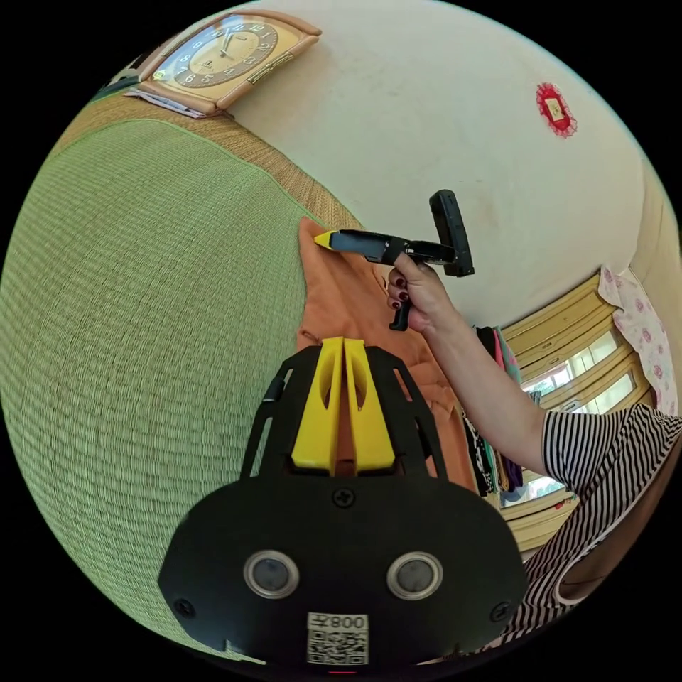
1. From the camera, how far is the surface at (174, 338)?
11.2 cm
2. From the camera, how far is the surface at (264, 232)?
22.8 cm
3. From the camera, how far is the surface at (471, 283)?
96.3 cm
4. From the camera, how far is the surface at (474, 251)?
78.0 cm
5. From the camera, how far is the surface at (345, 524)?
4.1 cm
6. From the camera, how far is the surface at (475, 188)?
51.7 cm
